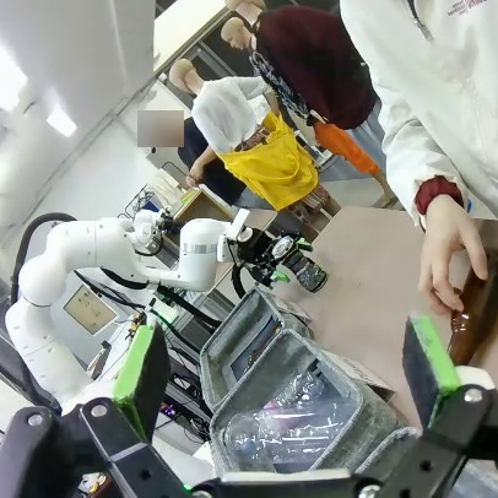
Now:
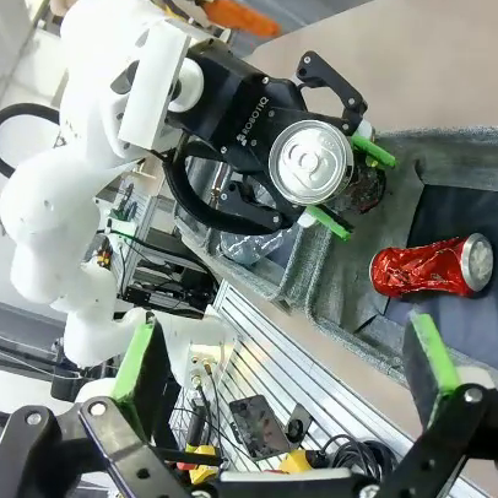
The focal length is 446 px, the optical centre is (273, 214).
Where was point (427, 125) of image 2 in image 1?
hidden
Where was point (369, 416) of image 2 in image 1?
out of view
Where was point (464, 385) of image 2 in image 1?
on the gripper
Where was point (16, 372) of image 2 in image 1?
[14, 387]
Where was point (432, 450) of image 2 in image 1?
on the gripper
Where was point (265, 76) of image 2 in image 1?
moved
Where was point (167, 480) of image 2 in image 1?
on the gripper
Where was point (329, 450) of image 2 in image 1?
out of view
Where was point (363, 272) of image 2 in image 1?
out of view
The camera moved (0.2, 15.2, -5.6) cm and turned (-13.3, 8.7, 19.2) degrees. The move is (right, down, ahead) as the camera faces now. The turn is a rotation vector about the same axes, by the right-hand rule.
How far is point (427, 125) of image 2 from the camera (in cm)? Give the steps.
In image 1: hidden, so can't triangulate
Depth ≈ 53.7 cm
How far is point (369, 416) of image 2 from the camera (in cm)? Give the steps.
In image 1: out of view, so can't triangulate
Depth ≈ 63.3 cm
